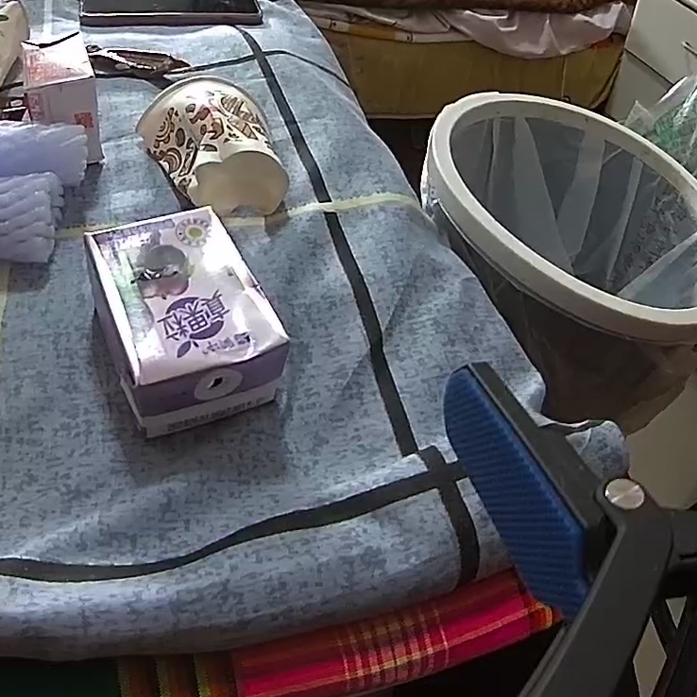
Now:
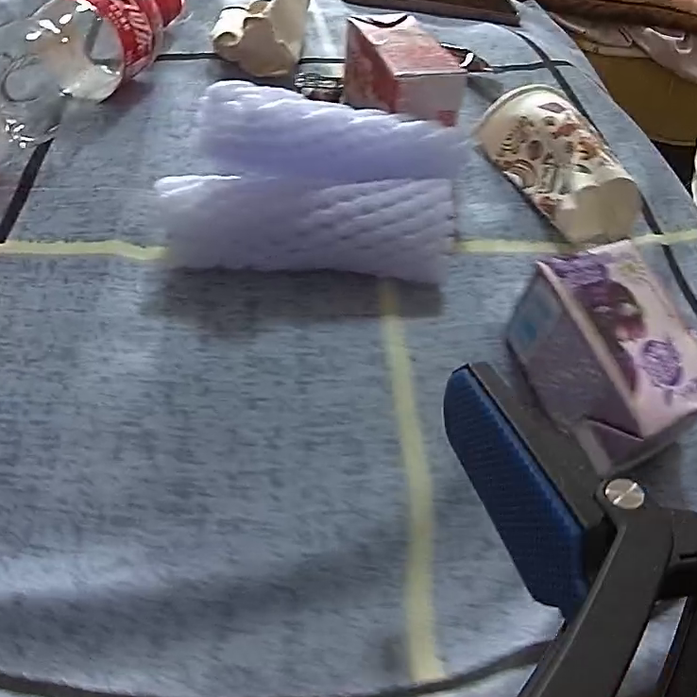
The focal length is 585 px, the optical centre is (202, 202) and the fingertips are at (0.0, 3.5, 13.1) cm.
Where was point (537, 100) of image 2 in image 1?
[190, 91]
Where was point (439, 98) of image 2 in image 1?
[72, 103]
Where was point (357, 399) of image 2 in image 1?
out of view
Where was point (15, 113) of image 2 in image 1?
out of view
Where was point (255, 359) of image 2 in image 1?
out of view
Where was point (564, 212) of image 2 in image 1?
[193, 190]
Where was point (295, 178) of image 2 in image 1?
out of view
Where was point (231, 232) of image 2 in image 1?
out of view
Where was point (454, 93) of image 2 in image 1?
[87, 97]
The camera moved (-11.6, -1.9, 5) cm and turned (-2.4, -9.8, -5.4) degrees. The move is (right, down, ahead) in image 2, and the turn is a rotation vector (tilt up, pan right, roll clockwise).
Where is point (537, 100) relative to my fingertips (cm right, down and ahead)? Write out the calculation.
In image 1: (190, 91)
Lens distortion: too large to triangulate
Depth ≈ 25.5 cm
Right of the camera ≈ 16.8 cm
Down from the camera ≈ -5.1 cm
Offset = (right, down, depth) - fingertips = (16.8, -5.1, 25.5) - (0.0, 3.5, 13.1) = (16.8, -8.6, 12.4) cm
If I closed now, would that point be between the fingertips? no
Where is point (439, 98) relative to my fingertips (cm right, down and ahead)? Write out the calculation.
In image 1: (72, 103)
Lens distortion: too large to triangulate
Depth ≈ 24.2 cm
Right of the camera ≈ 10.6 cm
Down from the camera ≈ -4.6 cm
Offset = (right, down, depth) - fingertips = (10.6, -4.6, 24.2) - (0.0, 3.5, 13.1) = (10.6, -8.1, 11.1) cm
If I closed now, would that point be between the fingertips? no
